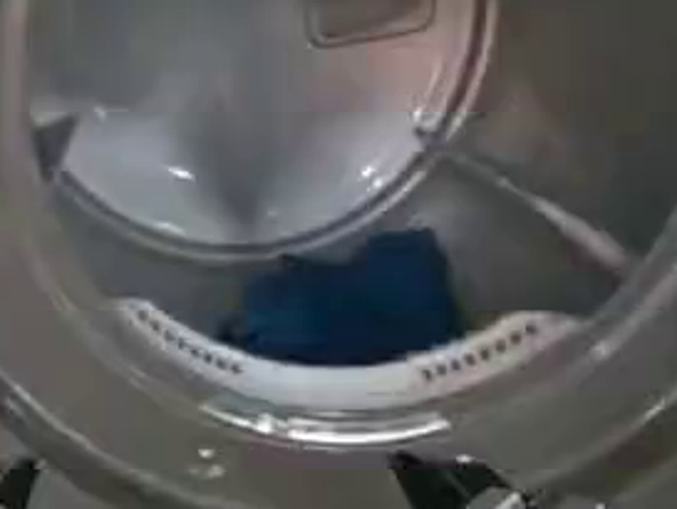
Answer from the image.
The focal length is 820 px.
Q: Estimate how far from the lens the clothes at column 355, row 301 is. [metres] Return JSON.
A: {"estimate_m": 0.117}
Q: i need the depth for point column 43, row 433
[metres] Return JSON.
A: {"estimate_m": 0.060}
Q: Please estimate how far point column 43, row 433 lies from point column 182, row 234. [metres] Return JSON.
A: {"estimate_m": 0.081}
Q: How far back from the lens is point column 182, row 234? [metres] Return JSON.
A: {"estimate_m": 0.139}
Q: How far does the camera sit from point column 83, row 167? [metres] Return JSON.
A: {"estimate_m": 0.136}
Q: How far is point column 189, row 256 located from the clothes at column 355, row 301? [metres] Return JSON.
A: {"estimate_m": 0.035}
Q: how far point column 83, row 167 from point column 323, row 36
[metres] Return JSON.
A: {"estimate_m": 0.047}
Q: Estimate how far from the lens point column 422, row 249 is. [metres] Return JSON.
A: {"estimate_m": 0.126}
